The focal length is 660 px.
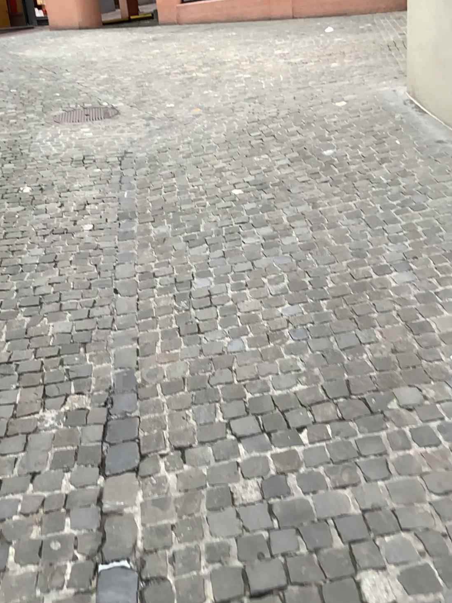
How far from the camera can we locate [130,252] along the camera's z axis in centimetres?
376

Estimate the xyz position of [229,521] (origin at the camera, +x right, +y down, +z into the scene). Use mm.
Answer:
(11, 639, 1953)

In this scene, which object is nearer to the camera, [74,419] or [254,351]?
[74,419]

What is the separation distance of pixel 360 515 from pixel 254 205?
8.19 feet

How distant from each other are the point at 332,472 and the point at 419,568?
408 millimetres

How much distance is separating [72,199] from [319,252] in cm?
211

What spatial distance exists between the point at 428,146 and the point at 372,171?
606mm

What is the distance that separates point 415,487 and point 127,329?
1506mm

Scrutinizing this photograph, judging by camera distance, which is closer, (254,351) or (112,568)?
(112,568)

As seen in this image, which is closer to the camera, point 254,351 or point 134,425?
point 134,425

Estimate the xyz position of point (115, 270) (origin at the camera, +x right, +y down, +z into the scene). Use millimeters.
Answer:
(-603, -168, 3579)

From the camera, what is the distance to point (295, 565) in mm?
1796

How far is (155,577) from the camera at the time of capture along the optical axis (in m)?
1.82

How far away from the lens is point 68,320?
10.4ft

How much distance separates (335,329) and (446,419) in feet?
2.26

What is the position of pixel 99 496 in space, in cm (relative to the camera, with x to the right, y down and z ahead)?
(-40, 62, 211)

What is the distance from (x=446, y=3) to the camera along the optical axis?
4.48 m

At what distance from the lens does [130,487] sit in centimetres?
213

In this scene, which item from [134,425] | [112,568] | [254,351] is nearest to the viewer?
[112,568]

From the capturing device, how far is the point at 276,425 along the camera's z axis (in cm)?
231

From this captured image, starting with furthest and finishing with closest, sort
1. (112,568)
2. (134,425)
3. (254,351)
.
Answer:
(254,351) → (134,425) → (112,568)

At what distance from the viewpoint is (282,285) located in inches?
125

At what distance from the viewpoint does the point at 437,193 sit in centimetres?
387
